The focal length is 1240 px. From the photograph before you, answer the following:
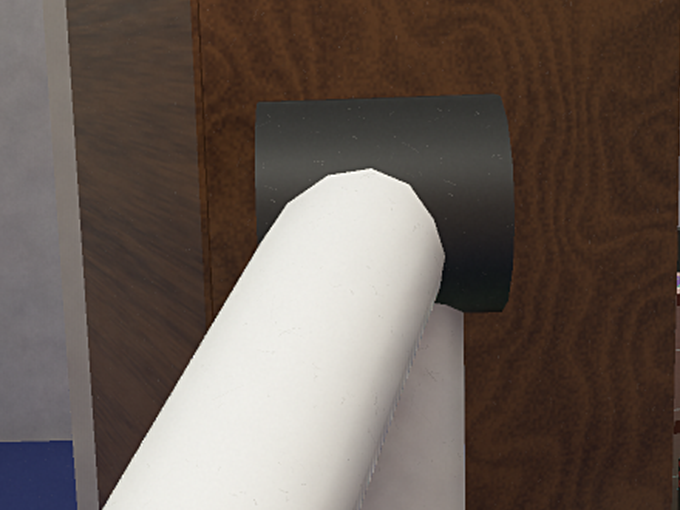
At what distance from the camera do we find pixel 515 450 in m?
0.696

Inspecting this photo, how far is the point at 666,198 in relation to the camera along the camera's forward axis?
2.329 feet

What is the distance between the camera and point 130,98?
2.323 ft

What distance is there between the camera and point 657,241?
712mm

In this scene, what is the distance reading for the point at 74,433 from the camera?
2.888 m

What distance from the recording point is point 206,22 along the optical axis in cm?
58.6

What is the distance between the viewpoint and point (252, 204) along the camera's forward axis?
610mm

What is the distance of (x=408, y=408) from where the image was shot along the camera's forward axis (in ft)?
1.569

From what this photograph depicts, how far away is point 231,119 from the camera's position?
0.599 metres

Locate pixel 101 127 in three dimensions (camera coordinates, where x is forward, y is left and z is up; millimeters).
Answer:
(786, 152, 81)
